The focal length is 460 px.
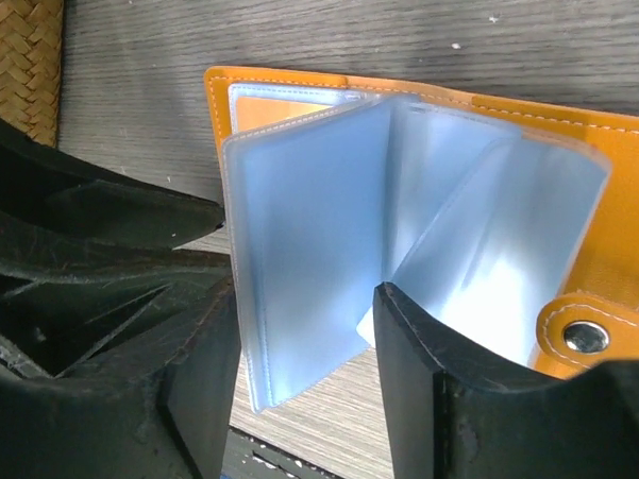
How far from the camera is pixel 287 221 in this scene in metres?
0.118

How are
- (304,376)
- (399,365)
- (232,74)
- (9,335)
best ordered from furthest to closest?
1. (232,74)
2. (304,376)
3. (9,335)
4. (399,365)

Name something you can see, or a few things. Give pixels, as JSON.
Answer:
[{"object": "clear sleeve", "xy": [310, 224]}]

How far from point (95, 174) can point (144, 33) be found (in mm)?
65

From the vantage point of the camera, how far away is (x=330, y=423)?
0.808 feet

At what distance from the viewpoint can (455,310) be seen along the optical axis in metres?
0.141

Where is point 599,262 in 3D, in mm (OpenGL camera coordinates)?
(77, -6, -125)

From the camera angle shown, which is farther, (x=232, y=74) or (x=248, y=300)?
(x=232, y=74)

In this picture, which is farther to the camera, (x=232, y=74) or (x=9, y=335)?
(x=232, y=74)

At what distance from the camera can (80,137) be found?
25.0 centimetres

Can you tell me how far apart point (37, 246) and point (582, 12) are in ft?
0.509

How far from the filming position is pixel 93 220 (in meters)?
0.179

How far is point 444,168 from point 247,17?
9.2 cm

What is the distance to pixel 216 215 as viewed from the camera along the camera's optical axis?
20.6 cm

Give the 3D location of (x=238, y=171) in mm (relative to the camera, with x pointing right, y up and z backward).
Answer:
(-18, 15, -104)

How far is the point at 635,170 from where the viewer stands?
11.2cm

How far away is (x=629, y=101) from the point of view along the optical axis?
0.382 ft
